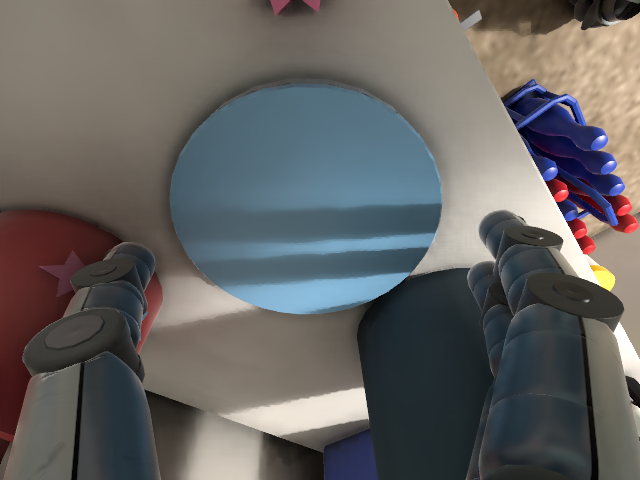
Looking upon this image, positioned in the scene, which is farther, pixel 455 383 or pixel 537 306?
pixel 455 383

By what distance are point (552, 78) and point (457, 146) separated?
2.558 feet

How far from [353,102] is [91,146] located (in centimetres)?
10.5

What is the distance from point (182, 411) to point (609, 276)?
36.05 inches

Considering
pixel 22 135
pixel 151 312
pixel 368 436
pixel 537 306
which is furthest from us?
pixel 368 436

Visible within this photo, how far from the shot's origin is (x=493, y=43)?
24.81 inches

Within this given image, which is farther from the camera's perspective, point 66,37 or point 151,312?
point 151,312

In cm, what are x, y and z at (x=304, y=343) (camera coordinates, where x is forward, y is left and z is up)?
(20.9, 1.1, -7.1)

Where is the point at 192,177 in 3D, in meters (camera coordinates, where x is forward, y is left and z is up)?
(0.120, 0.050, 0.025)

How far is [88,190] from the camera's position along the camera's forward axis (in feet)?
0.440

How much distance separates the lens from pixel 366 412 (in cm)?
27.7

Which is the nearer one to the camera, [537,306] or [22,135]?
[537,306]

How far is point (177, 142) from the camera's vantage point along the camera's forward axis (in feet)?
0.402

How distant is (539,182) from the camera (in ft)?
0.456

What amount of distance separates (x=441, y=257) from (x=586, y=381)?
0.121m

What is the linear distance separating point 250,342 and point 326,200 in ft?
0.414

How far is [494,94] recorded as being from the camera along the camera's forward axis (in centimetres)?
11.5

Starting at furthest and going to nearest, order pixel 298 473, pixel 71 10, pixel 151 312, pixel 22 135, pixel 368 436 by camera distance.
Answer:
pixel 298 473, pixel 368 436, pixel 151 312, pixel 22 135, pixel 71 10

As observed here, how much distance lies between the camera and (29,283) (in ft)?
0.367

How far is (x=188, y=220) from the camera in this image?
132 millimetres

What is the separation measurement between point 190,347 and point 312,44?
0.636 ft

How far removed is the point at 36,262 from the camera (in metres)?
0.119

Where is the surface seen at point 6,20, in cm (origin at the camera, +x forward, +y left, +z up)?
(9.7, 10.0, 7.0)
